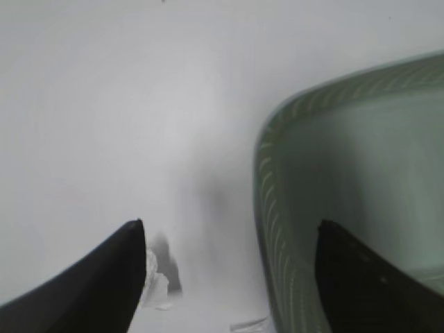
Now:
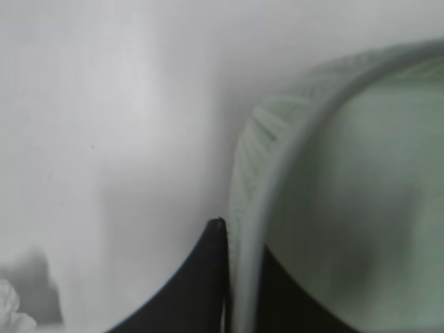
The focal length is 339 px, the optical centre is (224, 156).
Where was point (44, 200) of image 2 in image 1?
[164, 200]
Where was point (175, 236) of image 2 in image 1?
[251, 215]
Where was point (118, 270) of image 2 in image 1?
[216, 244]
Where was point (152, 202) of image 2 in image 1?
[232, 193]
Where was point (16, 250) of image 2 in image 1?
[149, 237]
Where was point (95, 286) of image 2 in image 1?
[201, 258]
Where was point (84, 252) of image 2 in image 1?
[192, 234]
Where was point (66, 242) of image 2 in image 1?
[180, 228]
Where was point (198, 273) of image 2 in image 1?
on the gripper
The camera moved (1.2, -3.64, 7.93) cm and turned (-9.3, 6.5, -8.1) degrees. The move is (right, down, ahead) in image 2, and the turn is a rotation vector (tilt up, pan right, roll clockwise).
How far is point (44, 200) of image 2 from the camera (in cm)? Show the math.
Match in image 1: (164, 200)
Lens distortion: small
Without the rotation = (164, 200) rotated by (9.3, -6.5, 8.1) degrees = (122, 133)
Shift in x = 122 − 44 = 78 px
Pixels from centre = 122 − 224 = -102 px
Depth = (focal length × move right − pixels from centre × move ahead) ÷ shift = (339 × 1.2 − (-102) × 7.93) ÷ 78 = (406.8 − (-808.86)) ÷ 78 = 1215.66 ÷ 78 = 15.6 cm
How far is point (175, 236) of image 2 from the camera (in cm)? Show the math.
Match in image 1: (251, 215)
Lens distortion: small
Without the rotation = (251, 215) rotated by (9.3, -6.5, 8.1) degrees = (208, 160)
Shift in y = 160 − 236 = -76 px
Pixels from centre = 160 − 156 = 4 px
Depth = (focal length × move down − pixels from centre × move ahead) ÷ shift = (339 × (-3.64) − 4 × 7.93) ÷ (-76) = (-1233.96 − 31.72) ÷ (-76) = -1265.68 ÷ (-76) = 16.7 cm
